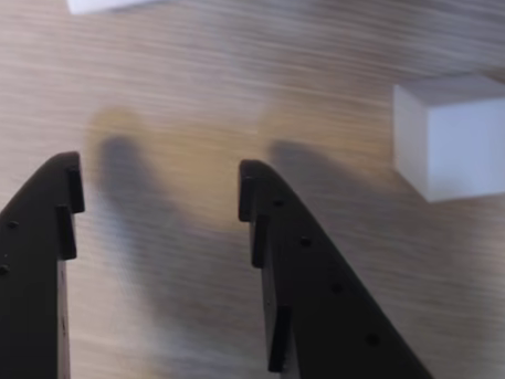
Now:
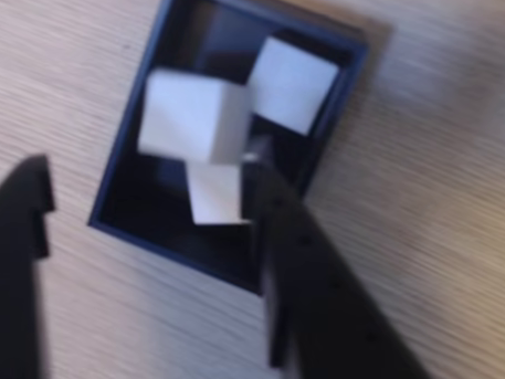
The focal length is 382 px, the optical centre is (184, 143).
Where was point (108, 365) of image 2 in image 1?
out of view
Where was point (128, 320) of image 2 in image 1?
out of view
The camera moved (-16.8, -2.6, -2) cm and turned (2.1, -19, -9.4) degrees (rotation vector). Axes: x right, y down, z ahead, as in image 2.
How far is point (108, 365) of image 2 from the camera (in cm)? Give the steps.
In image 1: out of view, so can't triangulate
Estimated depth ≈ 20.9 cm
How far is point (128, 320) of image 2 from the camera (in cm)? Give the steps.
In image 1: out of view, so can't triangulate
Estimated depth ≈ 20.7 cm
